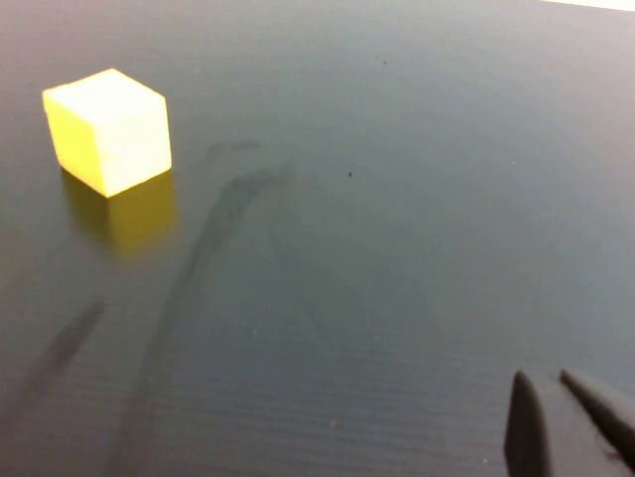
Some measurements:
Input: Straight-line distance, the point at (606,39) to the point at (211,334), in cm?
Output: ~36.2 centimetres
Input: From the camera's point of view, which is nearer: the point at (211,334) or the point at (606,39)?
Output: the point at (211,334)
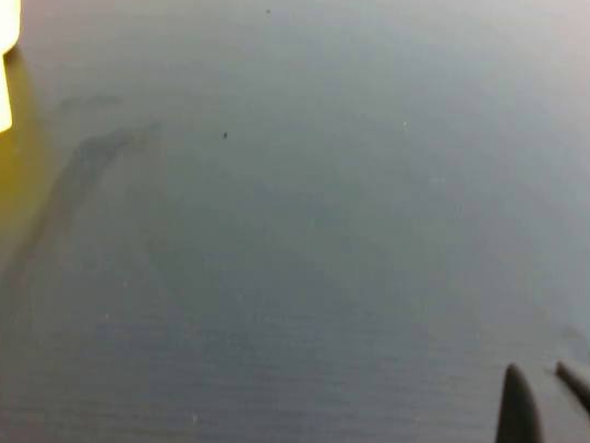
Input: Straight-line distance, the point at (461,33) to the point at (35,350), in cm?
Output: ~28.9 centimetres
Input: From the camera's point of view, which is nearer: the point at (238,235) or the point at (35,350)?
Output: the point at (35,350)
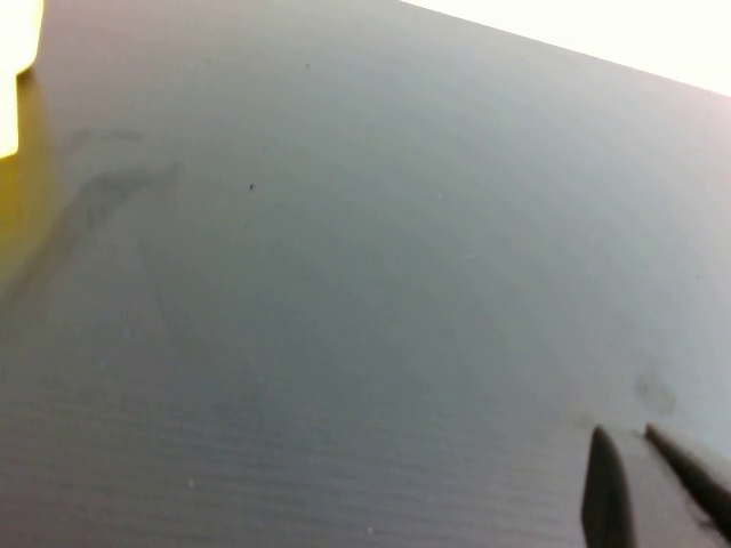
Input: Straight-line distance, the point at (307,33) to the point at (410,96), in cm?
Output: ~7.0 centimetres
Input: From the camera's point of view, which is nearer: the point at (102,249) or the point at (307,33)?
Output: the point at (102,249)
